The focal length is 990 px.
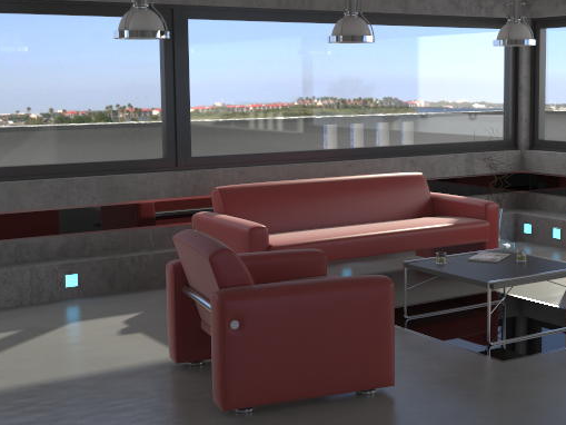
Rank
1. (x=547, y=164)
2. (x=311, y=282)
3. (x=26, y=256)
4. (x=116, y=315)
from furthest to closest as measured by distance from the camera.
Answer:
(x=547, y=164) > (x=26, y=256) > (x=116, y=315) > (x=311, y=282)

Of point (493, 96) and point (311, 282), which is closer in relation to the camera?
point (311, 282)

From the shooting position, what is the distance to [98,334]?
7.11 m

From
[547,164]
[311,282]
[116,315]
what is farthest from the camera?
[547,164]

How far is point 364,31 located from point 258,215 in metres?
1.82

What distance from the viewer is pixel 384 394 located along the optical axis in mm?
5599

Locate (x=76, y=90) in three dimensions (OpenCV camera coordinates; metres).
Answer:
(-1.77, -1.05, 8.62)

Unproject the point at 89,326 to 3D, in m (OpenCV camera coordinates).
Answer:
(-1.41, 0.83, 7.34)

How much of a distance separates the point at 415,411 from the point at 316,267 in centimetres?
142

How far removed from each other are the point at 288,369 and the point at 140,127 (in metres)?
4.15

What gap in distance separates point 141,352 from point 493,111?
5911mm

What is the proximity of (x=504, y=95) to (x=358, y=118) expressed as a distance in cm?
204

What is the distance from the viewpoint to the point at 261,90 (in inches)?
375

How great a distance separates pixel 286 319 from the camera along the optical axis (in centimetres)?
531

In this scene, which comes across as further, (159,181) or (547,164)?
(547,164)

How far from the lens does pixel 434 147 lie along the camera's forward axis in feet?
34.8

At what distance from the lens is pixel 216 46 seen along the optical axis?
9.23 meters

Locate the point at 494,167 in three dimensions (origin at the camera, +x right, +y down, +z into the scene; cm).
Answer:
(215, -46, 992)

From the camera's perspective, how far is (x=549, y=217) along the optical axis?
10.4 meters

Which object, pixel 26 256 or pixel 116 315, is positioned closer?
pixel 116 315

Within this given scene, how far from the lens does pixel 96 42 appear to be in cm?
866

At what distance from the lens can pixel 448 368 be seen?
238 inches

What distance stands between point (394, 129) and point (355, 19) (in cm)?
270
